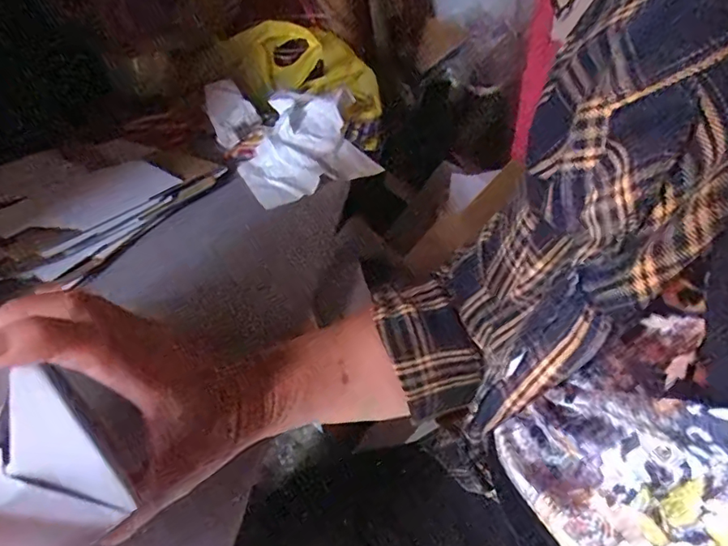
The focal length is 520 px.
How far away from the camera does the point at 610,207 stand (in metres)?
0.184

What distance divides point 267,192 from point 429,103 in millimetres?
637

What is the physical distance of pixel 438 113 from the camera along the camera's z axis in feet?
3.732

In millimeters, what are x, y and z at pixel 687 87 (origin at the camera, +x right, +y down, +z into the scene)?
(96, -55, 155)

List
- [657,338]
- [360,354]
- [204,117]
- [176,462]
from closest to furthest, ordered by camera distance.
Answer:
1. [657,338]
2. [176,462]
3. [360,354]
4. [204,117]

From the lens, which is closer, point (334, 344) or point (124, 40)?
point (334, 344)

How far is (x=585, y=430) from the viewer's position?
0.188m

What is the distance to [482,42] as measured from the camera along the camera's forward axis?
118.4cm

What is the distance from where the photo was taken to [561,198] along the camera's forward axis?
0.204 meters

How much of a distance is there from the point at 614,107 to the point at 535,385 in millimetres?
107

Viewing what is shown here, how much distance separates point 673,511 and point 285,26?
77.4 cm

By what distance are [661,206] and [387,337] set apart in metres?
0.188

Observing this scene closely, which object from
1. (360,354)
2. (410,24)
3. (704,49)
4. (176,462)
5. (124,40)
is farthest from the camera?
(410,24)

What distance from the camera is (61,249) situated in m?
0.516

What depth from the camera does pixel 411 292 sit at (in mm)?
355

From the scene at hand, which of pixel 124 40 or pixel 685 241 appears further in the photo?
pixel 124 40

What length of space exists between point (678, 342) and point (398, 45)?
125.3 cm

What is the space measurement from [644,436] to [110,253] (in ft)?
1.735

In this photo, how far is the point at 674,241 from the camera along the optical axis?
0.162 meters

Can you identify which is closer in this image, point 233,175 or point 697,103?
point 697,103

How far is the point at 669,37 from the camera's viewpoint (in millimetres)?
157

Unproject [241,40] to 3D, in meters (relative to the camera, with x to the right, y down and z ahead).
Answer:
(-0.182, -0.345, 0.773)

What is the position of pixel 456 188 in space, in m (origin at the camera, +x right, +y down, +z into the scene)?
(0.152, -0.139, 0.855)
